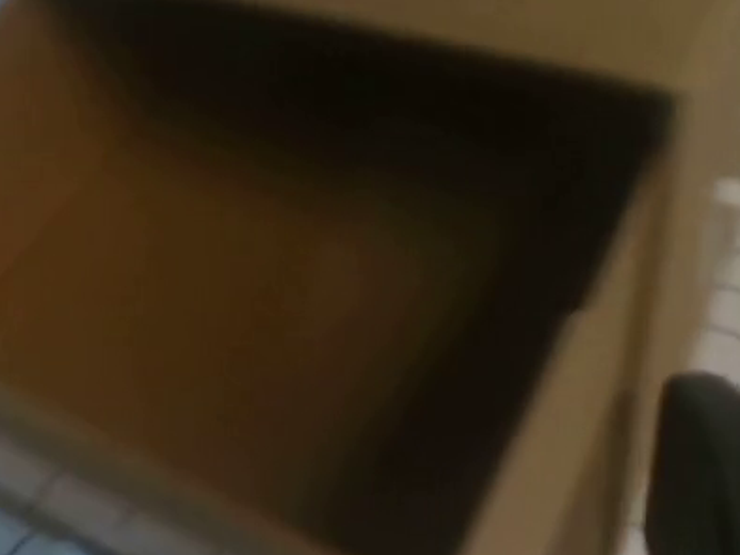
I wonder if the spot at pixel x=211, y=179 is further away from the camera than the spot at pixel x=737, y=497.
Yes.

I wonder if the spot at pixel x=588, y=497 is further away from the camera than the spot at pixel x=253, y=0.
Yes.

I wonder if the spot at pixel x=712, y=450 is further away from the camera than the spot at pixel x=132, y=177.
No.

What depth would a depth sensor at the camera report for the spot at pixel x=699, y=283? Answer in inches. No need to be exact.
The camera is 22 inches from the spot at pixel x=699, y=283.

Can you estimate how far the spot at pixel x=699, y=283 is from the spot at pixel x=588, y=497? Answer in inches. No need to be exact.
Close to 5 inches.

